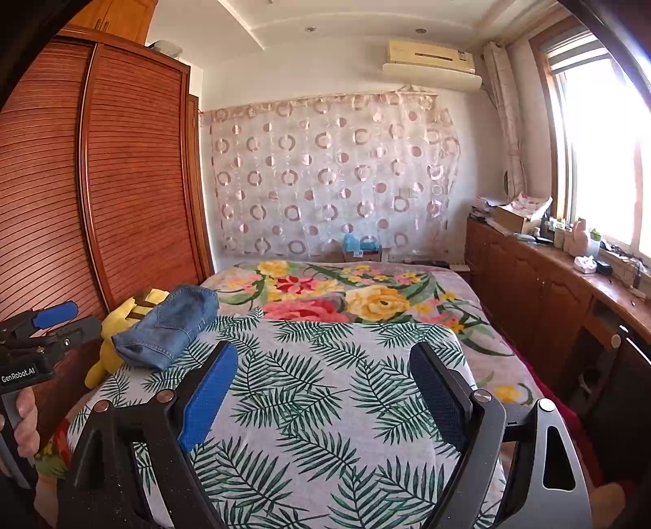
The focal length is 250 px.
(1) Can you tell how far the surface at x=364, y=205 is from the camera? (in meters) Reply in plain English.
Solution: 2.03m.
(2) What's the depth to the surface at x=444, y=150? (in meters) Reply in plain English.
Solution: The depth is 1.73m.
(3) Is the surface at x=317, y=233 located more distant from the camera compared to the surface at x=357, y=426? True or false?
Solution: true
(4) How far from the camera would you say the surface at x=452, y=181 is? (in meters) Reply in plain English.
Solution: Somewhere near 1.81m.
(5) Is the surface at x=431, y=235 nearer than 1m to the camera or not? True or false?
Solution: false
